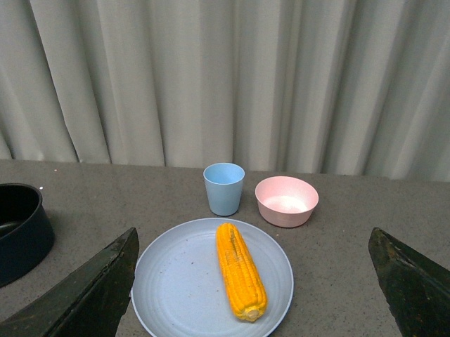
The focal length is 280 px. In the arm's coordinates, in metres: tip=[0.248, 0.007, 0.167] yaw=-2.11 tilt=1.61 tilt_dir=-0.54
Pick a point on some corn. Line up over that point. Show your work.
Corn: at (244, 287)
Going straight down, the gripper lands: below the picture
Gap right in the picture ≈ 0.010 m
Gap up in the picture ≈ 0.164 m
Picture right, in the arm's axes = (cos(yaw), sin(yaw)) = (cos(-2.11), sin(-2.11)) = (-0.513, -0.858)
Picture up, in the arm's axes = (-sin(yaw), cos(yaw)) = (0.858, -0.513)
Move = gap right × picture right + gap up × picture up = 0.010 × (-0.513, -0.858) + 0.164 × (0.858, -0.513) = (0.136, -0.093) m
Target = tip + move = (0.248, 0.007) + (0.136, -0.093) = (0.384, -0.086) m
Length of the move = √(0.136² + (-0.093)²) = 0.165 m
Lined up before moving (within 0.02 m)? 0.165 ≥ 0.02, so no
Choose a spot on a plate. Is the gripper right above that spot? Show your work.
Plate: at (178, 295)
Going straight down, the gripper lands: below the picture
Gap right in the picture ≈ -0.079 m
Gap up in the picture ≈ 0.189 m
Picture right, in the arm's axes = (cos(yaw), sin(yaw)) = (cos(-2.11), sin(-2.11)) = (-0.513, -0.858)
Picture up, in the arm's axes = (-sin(yaw), cos(yaw)) = (0.858, -0.513)
Move = gap right × picture right + gap up × picture up = -0.079 × (-0.513, -0.858) + 0.189 × (0.858, -0.513) = (0.203, -0.029) m
Target = tip + move = (0.248, 0.007) + (0.203, -0.029) = (0.451, -0.022) m
Length of the move = √(0.203² + (-0.029)²) = 0.205 m
Lined up (within 0.02 m)? 0.205 ≥ 0.02, so no
